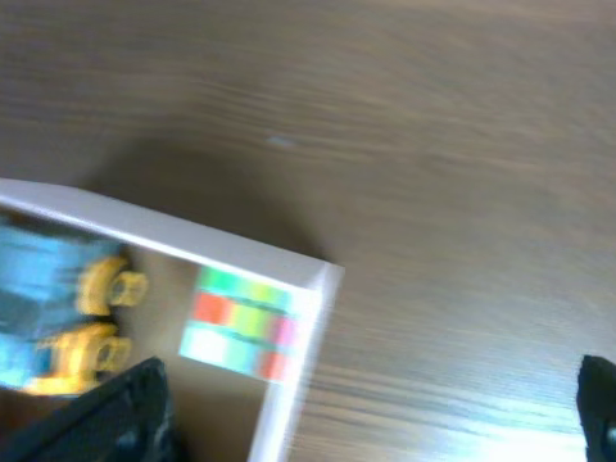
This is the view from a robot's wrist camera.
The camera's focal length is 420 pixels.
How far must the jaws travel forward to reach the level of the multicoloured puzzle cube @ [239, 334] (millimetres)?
101
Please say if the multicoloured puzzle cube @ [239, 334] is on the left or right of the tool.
left
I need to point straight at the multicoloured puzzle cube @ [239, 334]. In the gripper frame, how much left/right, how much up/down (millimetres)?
left by 64, down by 68
